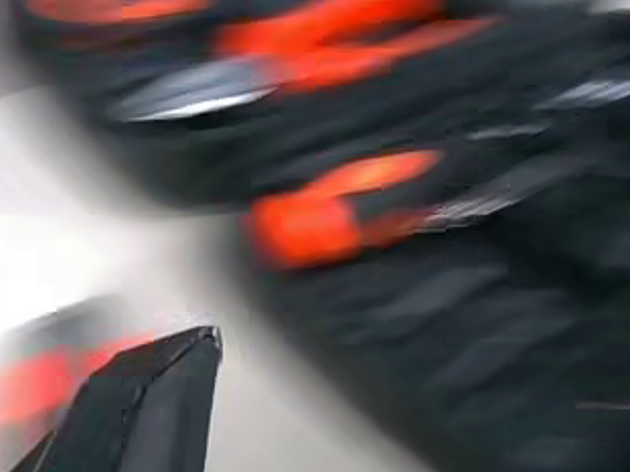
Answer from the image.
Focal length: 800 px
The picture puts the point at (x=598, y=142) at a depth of 252 mm.
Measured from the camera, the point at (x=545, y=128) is 254 mm away.
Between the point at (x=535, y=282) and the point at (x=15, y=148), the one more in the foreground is the point at (x=535, y=282).
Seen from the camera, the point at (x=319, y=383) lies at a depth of 197 mm.
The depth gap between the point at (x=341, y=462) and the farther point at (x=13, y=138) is 85 mm.
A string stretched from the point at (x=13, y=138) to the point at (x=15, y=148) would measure 6 mm.
